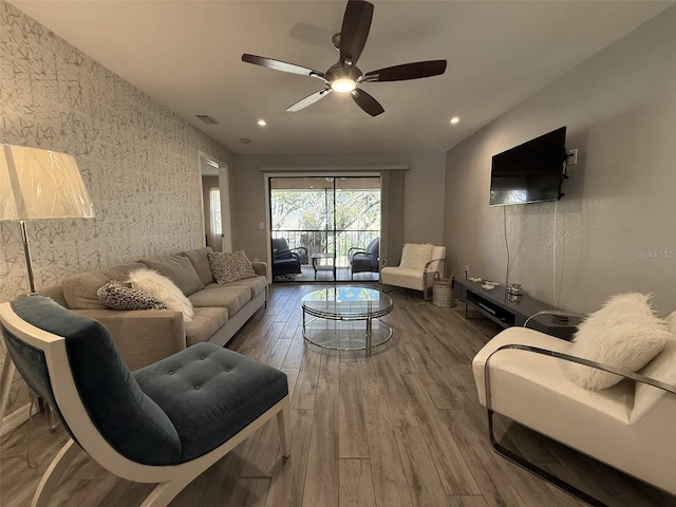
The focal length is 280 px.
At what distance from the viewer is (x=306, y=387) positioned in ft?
6.61

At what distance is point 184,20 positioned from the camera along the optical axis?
173cm

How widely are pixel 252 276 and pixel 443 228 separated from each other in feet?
11.7

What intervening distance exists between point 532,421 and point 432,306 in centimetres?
250

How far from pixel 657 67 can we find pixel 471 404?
95.3 inches

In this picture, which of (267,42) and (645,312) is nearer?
(645,312)

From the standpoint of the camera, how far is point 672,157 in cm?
164

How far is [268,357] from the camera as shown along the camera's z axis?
2.45m

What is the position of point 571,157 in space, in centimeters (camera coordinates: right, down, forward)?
(198, -81, 234)

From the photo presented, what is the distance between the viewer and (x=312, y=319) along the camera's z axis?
3.36m

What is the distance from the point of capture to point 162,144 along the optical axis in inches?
117

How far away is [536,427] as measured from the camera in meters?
1.36

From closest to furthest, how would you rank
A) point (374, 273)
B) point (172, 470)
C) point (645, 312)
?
point (172, 470)
point (645, 312)
point (374, 273)

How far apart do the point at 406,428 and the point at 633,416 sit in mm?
1007

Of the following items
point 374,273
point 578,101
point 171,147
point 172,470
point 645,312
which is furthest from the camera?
point 374,273

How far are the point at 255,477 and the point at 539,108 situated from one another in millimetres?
3691

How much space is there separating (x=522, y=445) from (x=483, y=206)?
2978mm

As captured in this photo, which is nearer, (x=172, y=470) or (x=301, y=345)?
(x=172, y=470)

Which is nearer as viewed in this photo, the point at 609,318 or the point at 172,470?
the point at 172,470

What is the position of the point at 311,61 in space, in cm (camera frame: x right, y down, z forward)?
(-21, -152, 219)

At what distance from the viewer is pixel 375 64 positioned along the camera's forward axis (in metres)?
2.23

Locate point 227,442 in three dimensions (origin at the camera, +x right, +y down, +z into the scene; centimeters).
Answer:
(-46, 78, 114)

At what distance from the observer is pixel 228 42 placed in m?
1.94
